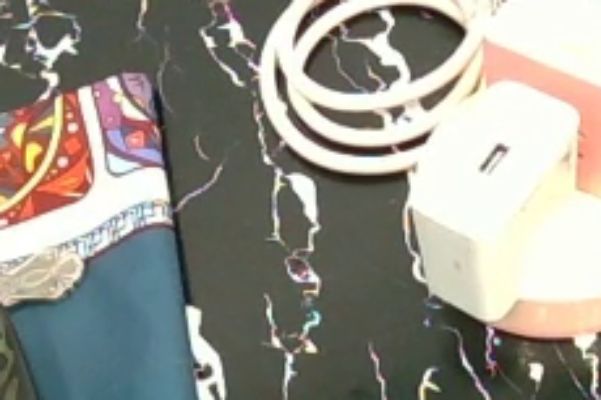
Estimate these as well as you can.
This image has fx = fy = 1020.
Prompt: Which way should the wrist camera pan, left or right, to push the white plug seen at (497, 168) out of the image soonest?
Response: Left.

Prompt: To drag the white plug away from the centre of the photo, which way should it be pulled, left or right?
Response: Right.

